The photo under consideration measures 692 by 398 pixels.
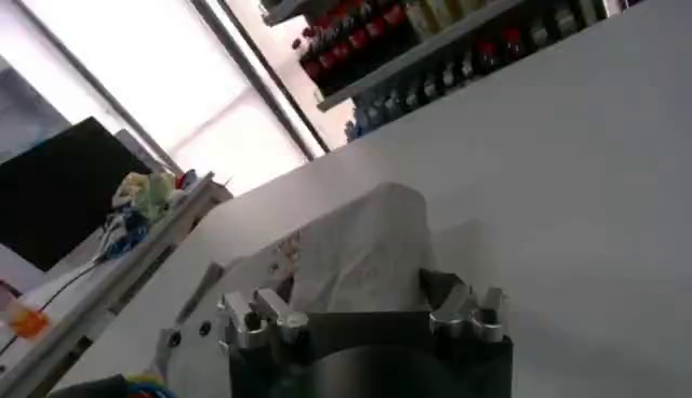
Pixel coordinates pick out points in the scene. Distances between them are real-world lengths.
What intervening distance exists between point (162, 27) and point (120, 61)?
512mm

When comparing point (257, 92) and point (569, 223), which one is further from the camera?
point (257, 92)

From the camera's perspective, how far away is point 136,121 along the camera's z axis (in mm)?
2734

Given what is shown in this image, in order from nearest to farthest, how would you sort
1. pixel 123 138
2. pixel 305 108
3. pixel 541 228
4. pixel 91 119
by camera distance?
pixel 541 228 → pixel 91 119 → pixel 305 108 → pixel 123 138

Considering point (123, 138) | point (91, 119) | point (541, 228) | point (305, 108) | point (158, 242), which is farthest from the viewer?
point (123, 138)

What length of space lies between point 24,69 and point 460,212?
11.916 feet

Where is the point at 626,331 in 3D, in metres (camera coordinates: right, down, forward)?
(0.120, 0.054, 0.154)

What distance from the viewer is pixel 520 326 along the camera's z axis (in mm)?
183

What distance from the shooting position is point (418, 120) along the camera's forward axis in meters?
0.475

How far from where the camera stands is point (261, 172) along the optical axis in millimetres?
2672

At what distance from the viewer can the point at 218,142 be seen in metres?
2.610

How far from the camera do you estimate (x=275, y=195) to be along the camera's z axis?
60.3cm

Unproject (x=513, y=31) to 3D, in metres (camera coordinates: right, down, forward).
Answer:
(0.489, -0.521, 1.065)

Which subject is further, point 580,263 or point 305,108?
point 305,108

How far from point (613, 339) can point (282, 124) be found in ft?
7.351

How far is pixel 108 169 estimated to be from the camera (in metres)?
1.358

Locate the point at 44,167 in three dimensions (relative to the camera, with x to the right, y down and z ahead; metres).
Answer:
(-1.040, -0.133, 1.208)

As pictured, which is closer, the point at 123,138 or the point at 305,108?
the point at 305,108

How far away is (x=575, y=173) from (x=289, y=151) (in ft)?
7.593

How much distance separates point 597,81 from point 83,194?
59.38 inches

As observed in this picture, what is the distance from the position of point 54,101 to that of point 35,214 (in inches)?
91.46

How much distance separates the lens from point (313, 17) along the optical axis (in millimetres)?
1548

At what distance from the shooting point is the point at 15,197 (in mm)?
1121
